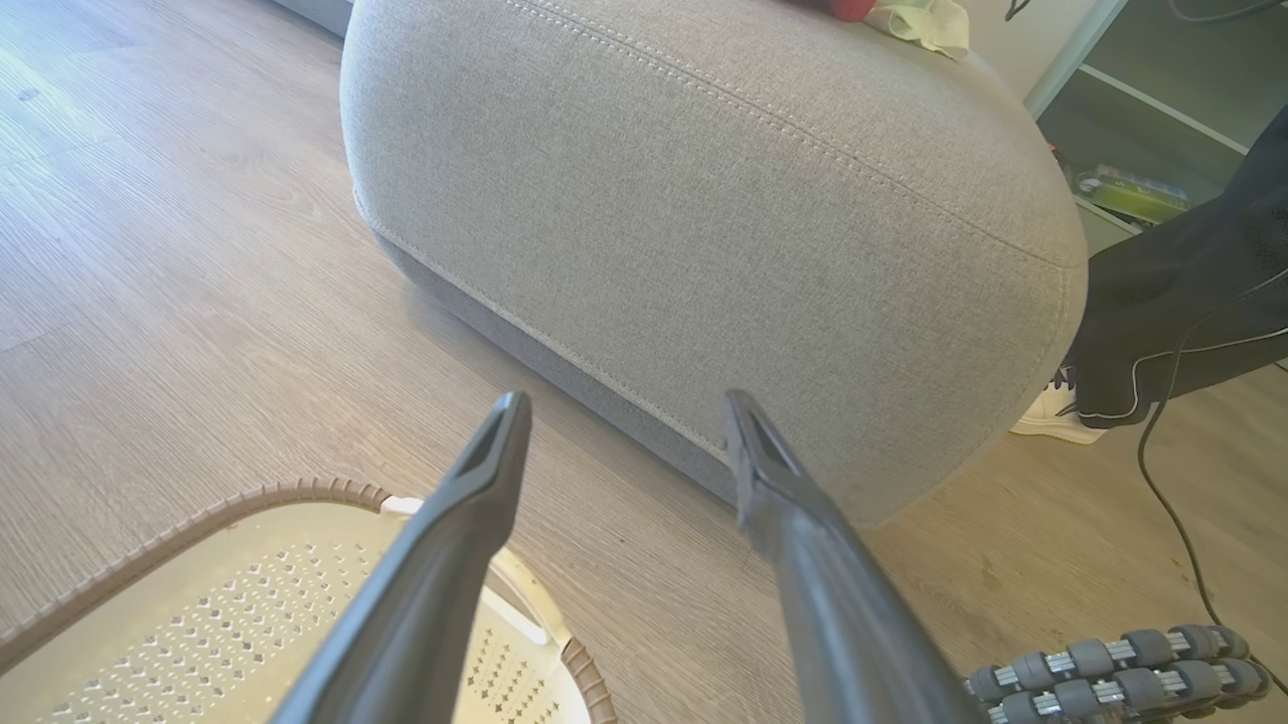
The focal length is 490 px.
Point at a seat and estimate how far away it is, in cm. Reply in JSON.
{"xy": [703, 202], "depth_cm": 28.9}
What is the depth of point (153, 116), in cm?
65.3
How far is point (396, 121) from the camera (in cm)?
37.2
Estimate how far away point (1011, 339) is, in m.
0.262
